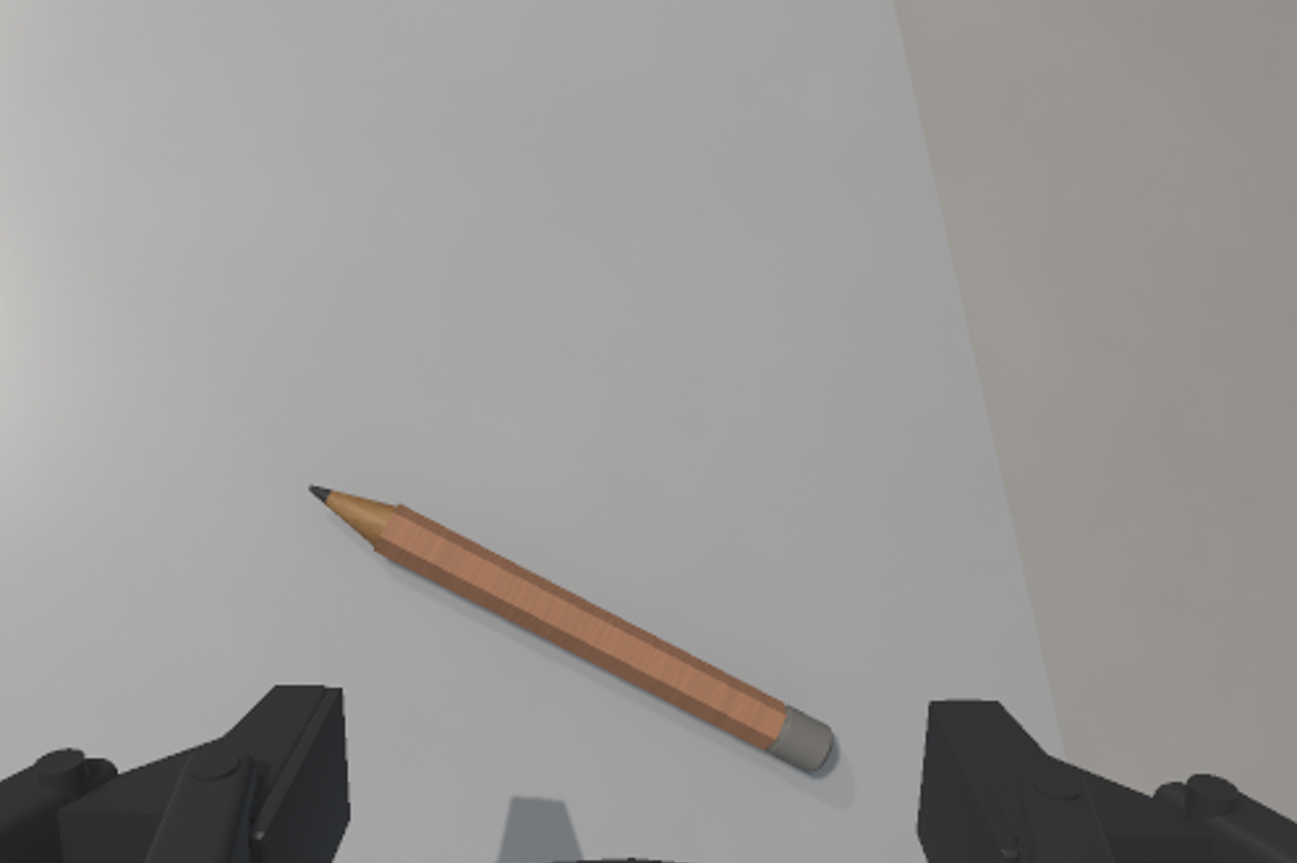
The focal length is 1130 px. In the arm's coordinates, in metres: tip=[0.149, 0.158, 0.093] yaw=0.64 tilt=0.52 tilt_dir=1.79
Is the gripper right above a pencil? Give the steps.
Pencil: pixel (584, 628)
Going straight down, the gripper lands at: (542, 722)
Offset right in the picture ≈ 0.005 m
Offset up in the picture ≈ 0.017 m
Picture right, in the arm's axes = (cos(yaw), sin(yaw)) = (cos(0.64), sin(0.64)) = (0.802, 0.597)
Picture up, in the arm's axes = (-sin(yaw), cos(yaw)) = (-0.597, 0.802)
Move = offset right × picture right + offset up × picture up = 0.005 × (0.802, 0.597) + 0.017 × (-0.597, 0.802) = (-0.006, 0.017) m
Target = tip + move = (0.149, 0.158) + (-0.006, 0.017) = (0.143, 0.175) m
Length of the move = √((-0.006)² + 0.017²) = 0.018 m
Lined up (within 0.02 m)? 0.018 < 0.02, so yes
